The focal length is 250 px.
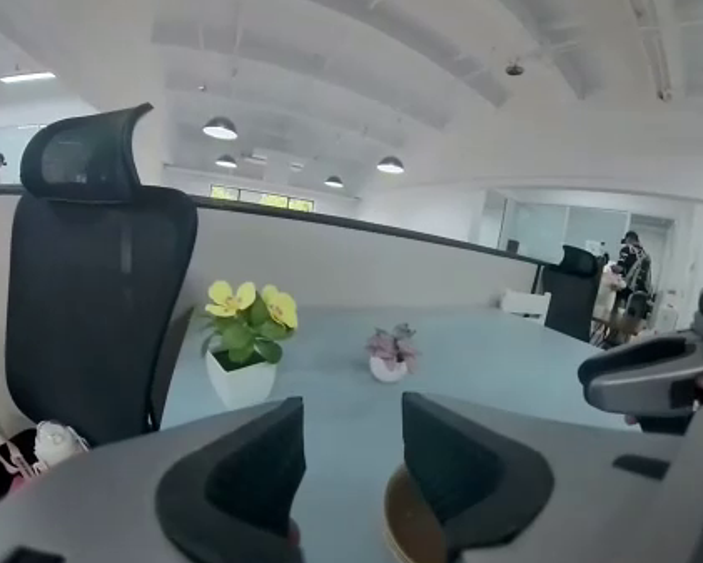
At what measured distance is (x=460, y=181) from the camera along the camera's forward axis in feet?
13.003

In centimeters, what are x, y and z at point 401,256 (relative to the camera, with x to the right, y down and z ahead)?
(16.0, -7.9, 78.7)

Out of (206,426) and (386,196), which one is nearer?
(206,426)

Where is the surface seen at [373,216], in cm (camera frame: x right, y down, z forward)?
(50.8, -151.9, 571.2)

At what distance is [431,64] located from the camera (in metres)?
2.741

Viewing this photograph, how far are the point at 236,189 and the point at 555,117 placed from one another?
19.747 ft

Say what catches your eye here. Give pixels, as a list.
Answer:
- bowl (401, 535)
- black office chair (97, 271)

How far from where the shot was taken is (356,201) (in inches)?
226.83

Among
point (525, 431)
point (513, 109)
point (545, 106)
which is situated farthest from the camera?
point (513, 109)

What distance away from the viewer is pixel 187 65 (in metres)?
2.665

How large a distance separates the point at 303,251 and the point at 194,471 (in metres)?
0.609

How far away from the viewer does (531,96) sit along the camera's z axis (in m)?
2.689

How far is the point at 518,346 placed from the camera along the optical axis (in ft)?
2.048

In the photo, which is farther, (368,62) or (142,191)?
(368,62)

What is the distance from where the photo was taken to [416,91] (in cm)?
329.9

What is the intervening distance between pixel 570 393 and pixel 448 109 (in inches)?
183.32

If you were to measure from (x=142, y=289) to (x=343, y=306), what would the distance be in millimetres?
515

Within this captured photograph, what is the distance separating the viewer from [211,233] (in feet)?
1.737
